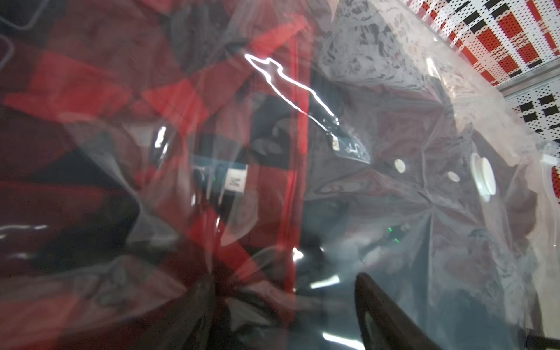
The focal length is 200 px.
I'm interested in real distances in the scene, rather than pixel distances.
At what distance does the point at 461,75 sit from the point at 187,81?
52.4 centimetres

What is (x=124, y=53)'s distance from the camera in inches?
3.75

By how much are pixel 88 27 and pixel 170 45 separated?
0.110 feet

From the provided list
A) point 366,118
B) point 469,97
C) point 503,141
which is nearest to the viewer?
point 366,118

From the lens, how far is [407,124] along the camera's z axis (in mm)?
196

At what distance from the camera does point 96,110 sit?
0.278ft

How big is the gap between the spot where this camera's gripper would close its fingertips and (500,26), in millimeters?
667

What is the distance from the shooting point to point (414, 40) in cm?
32.4

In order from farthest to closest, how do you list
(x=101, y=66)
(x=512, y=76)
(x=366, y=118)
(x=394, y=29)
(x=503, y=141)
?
(x=512, y=76), (x=503, y=141), (x=394, y=29), (x=366, y=118), (x=101, y=66)

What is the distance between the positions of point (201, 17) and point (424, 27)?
0.437m

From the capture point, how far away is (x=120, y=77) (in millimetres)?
92

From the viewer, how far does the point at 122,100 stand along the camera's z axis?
0.089m

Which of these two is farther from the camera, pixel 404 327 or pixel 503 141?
pixel 503 141

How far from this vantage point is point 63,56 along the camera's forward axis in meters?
0.084

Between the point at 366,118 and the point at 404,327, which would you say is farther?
the point at 366,118

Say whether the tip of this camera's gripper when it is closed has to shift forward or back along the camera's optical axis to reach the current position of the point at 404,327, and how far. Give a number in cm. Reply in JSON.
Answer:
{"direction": "back", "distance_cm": 3.2}

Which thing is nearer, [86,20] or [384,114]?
[86,20]

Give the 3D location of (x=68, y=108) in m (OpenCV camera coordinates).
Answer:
(-0.089, -0.025, 0.081)

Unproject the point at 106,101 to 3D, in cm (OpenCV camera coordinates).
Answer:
(-7.8, -3.0, 8.7)

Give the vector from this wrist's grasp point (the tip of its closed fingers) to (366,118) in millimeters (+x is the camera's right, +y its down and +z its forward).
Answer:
(70, -93, 68)

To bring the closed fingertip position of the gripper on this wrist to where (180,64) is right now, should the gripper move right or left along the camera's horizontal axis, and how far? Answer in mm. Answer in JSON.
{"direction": "left", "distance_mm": 54}

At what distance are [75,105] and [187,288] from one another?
0.298 ft

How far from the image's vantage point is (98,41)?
0.092 metres

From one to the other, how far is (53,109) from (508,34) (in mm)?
742

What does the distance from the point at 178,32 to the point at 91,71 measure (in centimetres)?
4.6

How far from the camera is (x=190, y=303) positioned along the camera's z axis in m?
0.074

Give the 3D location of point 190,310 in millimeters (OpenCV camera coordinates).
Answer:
(-34, 48, 73)
